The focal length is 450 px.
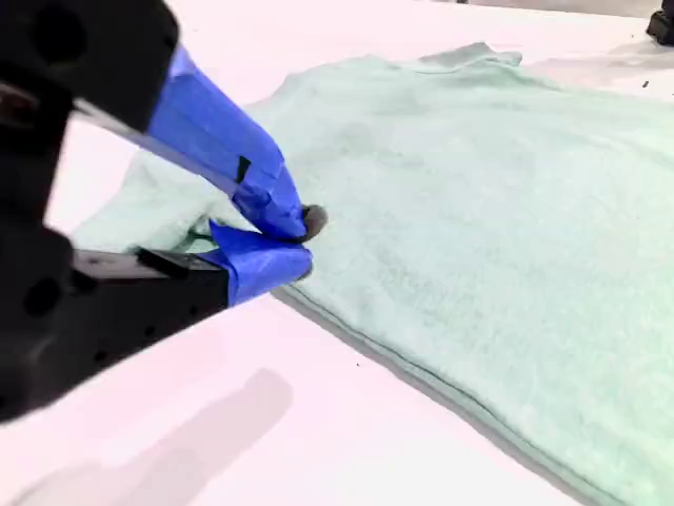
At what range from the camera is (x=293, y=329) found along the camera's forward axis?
15.5 centimetres

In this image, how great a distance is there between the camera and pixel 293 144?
255mm

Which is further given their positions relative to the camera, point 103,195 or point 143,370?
point 103,195

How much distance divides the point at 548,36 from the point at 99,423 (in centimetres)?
43.5

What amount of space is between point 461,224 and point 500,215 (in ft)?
0.062

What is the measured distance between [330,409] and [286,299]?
0.048 meters

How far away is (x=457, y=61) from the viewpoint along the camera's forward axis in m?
0.345

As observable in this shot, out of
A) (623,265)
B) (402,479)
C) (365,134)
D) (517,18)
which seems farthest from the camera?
(517,18)

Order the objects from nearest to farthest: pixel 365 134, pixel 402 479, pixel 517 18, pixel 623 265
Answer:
pixel 402 479 < pixel 623 265 < pixel 365 134 < pixel 517 18

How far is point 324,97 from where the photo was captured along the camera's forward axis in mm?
303

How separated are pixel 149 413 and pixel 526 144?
21.8 centimetres

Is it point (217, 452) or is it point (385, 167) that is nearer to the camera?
point (217, 452)

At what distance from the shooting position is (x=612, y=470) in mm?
119

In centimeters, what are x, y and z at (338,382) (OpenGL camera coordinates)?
(-0.7, -4.7, -13.9)

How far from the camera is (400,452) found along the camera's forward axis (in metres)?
0.123

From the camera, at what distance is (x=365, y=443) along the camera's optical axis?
125 millimetres

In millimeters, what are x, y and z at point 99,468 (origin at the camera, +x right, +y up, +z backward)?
(-68, -65, -122)

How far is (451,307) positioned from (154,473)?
0.335 ft

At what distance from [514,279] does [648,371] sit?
0.049m

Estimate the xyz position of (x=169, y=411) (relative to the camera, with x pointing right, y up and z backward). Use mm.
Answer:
(-55, -53, -133)

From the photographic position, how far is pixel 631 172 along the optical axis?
0.731 feet

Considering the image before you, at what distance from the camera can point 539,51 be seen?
370 millimetres
